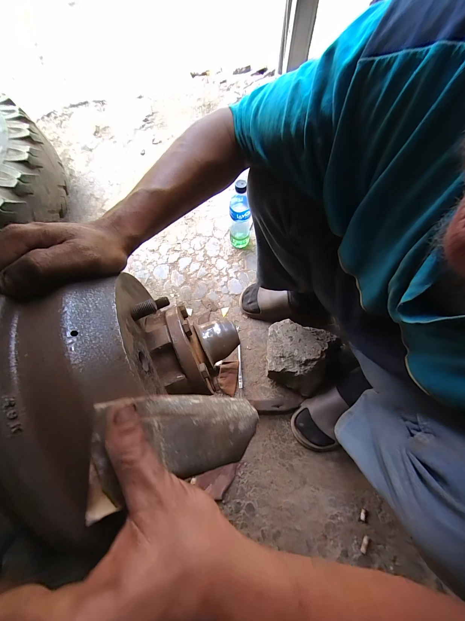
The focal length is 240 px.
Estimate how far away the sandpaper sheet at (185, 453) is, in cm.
18.1
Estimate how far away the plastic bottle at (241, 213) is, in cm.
75.0
